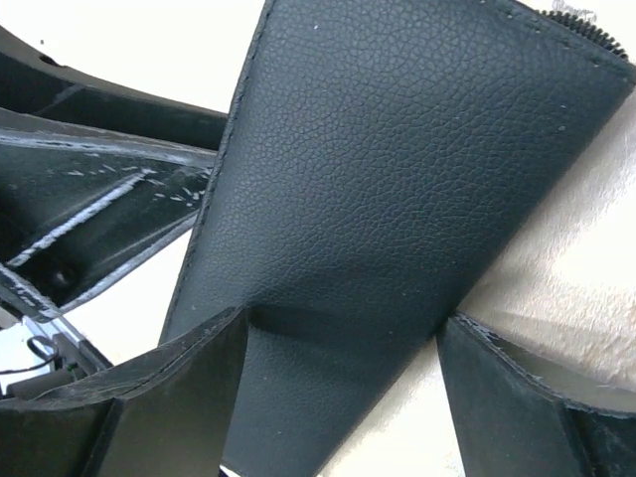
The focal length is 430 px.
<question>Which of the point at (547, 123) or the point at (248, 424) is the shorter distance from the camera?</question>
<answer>The point at (547, 123)</answer>
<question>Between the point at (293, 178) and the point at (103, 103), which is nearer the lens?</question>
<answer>The point at (293, 178)</answer>
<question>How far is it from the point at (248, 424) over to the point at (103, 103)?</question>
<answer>13.8 cm</answer>
